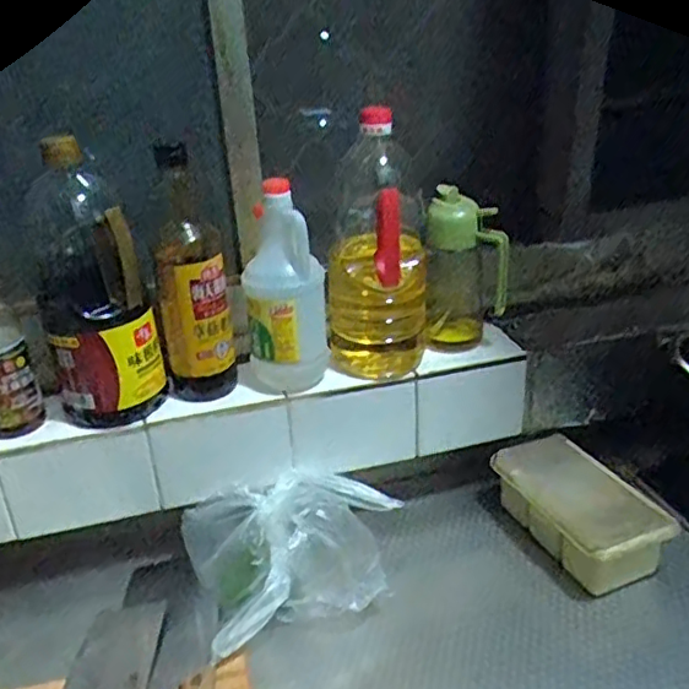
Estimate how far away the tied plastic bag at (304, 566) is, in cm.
75.5
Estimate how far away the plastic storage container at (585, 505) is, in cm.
81.0
